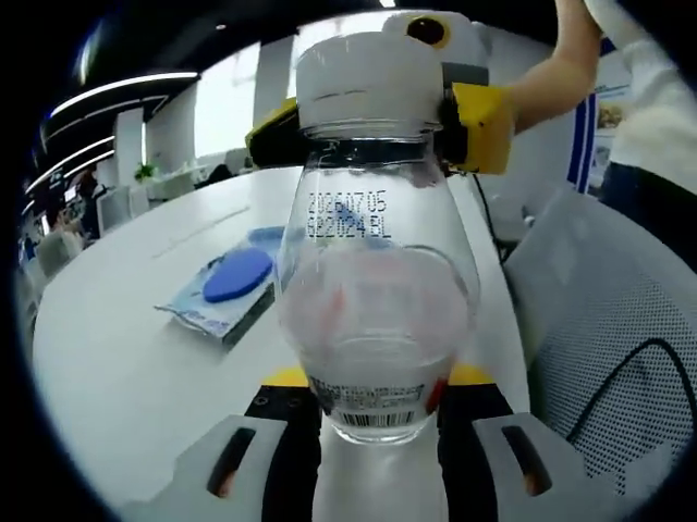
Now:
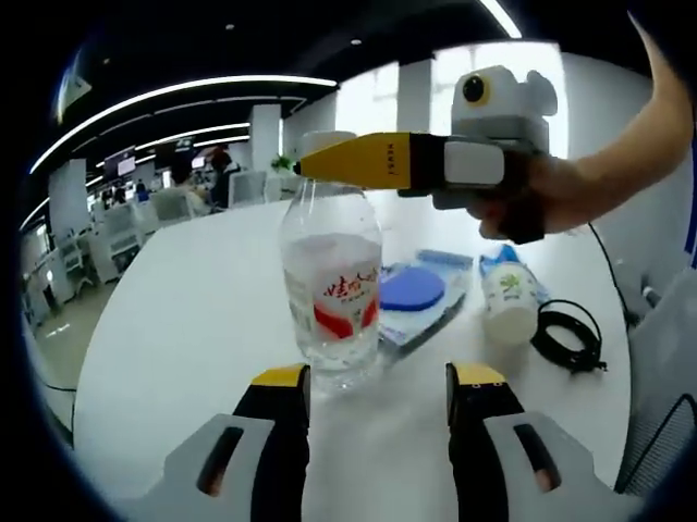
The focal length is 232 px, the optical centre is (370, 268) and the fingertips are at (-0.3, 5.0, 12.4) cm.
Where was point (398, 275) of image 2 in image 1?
[227, 263]
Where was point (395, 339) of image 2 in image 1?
[217, 331]
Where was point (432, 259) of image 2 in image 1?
[265, 236]
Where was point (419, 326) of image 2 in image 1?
[242, 311]
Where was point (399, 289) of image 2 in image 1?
[225, 278]
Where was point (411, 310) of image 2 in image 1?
[238, 296]
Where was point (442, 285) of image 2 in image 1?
[269, 261]
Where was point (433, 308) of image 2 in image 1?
[259, 287]
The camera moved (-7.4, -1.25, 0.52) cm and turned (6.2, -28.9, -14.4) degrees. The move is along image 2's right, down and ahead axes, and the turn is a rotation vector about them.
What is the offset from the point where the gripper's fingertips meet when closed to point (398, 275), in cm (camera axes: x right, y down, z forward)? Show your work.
Match in image 1: (227, 263)
Lens distortion: too large to triangulate
Depth ~ 31.6 cm
Right of the camera = (x - centre x) * depth / focal length = (398 - 370) * 31.6 / 232 = 3.8 cm
Down from the camera = (y - centre y) * depth / focal length = (275 - 268) * 31.6 / 232 = 1.0 cm
Offset = (right, down, depth) - fingertips = (3.8, 1.0, 31.6) - (-0.3, 5.0, 12.4) = (4.1, -4.0, 19.2) cm
Between the fingers? no
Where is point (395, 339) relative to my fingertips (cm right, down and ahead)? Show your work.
Match in image 1: (217, 331)
Lens distortion: too large to triangulate
Depth ~ 20.0 cm
Right of the camera ~ 2.3 cm
Down from the camera ~ 6.4 cm
Offset = (right, down, depth) - fingertips = (2.3, 6.4, 20.0) - (-0.3, 5.0, 12.4) = (2.6, 1.4, 7.6) cm
Between the fingers? no
